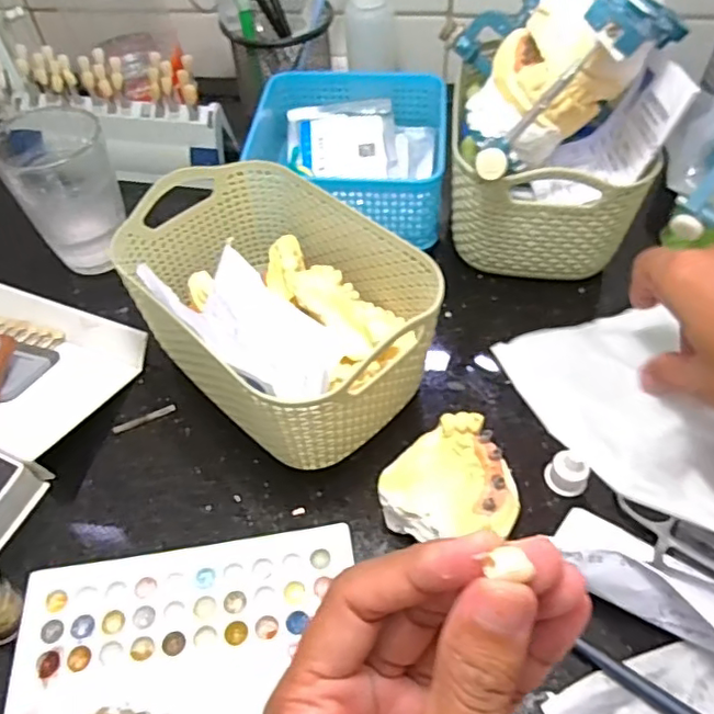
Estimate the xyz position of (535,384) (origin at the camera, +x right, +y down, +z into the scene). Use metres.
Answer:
(0.103, 0.016, 0.364)

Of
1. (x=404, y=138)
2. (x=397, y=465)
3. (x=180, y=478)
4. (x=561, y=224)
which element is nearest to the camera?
(x=397, y=465)

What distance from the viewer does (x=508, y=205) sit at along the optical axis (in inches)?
14.35

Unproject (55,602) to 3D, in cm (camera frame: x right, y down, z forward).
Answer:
(-14.0, 11.4, 28.8)

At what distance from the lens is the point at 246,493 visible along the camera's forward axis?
331mm

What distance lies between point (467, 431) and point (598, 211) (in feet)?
0.507

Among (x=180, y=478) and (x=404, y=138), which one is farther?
(x=404, y=138)

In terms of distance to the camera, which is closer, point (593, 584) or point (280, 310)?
point (593, 584)

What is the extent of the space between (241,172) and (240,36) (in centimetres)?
16.6

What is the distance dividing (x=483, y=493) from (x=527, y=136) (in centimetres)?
21.0

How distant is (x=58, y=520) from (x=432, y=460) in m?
0.206

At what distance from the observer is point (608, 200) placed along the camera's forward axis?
0.353 m

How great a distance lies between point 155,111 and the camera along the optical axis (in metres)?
0.471

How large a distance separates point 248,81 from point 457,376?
11.99 inches

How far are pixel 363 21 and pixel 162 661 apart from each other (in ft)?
1.524

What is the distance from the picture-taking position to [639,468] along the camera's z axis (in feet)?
1.029

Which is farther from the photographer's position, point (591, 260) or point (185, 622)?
point (591, 260)

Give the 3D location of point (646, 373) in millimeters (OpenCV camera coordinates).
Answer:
(148, 8, 323)

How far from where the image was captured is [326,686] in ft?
0.567

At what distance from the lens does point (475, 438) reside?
30.4 cm

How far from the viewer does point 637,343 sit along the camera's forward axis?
0.361 m

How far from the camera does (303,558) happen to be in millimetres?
298

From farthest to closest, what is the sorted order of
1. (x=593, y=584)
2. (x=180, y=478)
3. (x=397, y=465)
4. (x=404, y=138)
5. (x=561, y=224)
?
(x=404, y=138), (x=561, y=224), (x=180, y=478), (x=397, y=465), (x=593, y=584)
